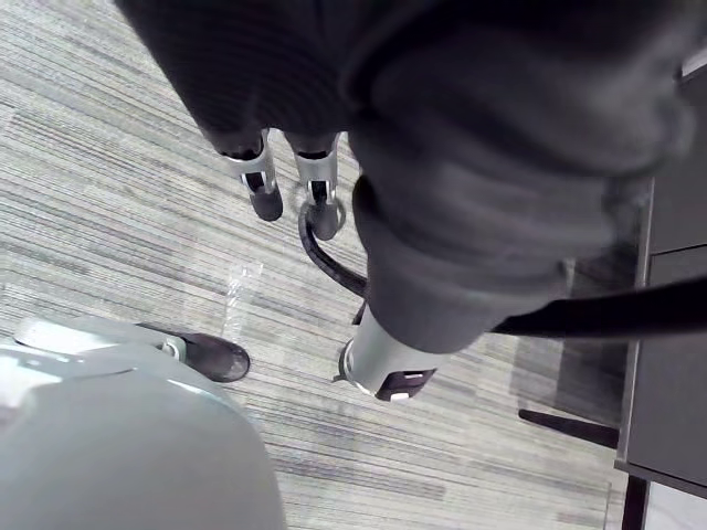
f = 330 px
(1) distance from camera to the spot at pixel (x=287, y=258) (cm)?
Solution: 59.6 cm
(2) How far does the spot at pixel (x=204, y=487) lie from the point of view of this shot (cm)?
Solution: 15.2 cm
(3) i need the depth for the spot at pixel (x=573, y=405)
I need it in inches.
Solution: 34.0 in
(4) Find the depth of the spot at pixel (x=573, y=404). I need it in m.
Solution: 0.864 m
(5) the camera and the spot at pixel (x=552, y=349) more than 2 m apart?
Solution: nope
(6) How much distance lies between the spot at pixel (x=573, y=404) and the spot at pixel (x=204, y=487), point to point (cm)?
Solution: 97.3 cm
